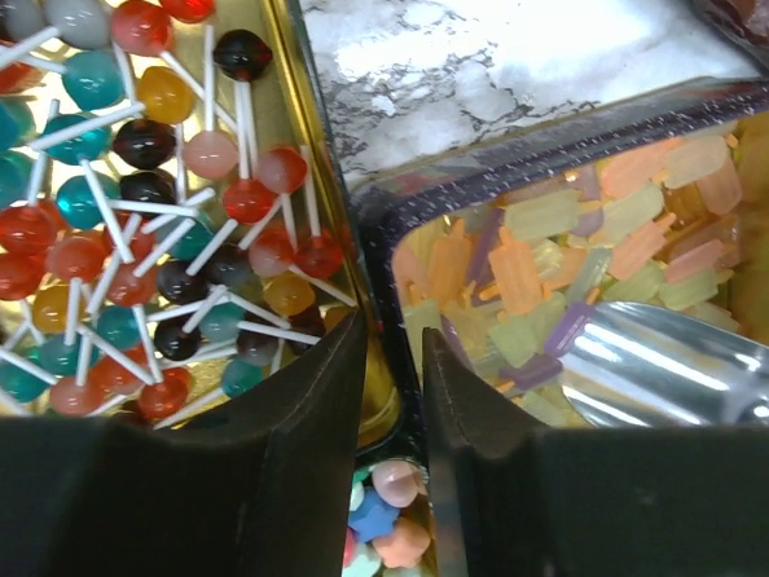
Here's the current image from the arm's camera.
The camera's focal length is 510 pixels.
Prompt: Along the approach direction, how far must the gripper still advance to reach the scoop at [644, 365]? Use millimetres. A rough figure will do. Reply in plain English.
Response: Around 23mm forward.

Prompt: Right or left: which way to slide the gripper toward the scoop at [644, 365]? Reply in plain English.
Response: The scoop at [644, 365]? right.

